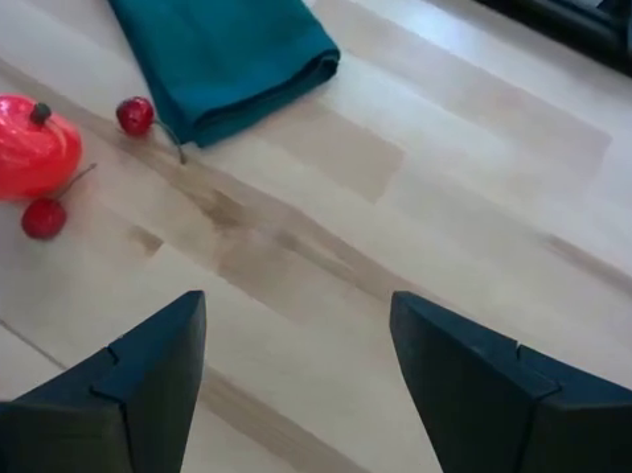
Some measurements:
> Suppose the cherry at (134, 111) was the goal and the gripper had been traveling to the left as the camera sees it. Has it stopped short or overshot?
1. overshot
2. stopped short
2
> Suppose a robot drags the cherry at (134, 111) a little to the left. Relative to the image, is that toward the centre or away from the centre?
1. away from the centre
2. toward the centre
1
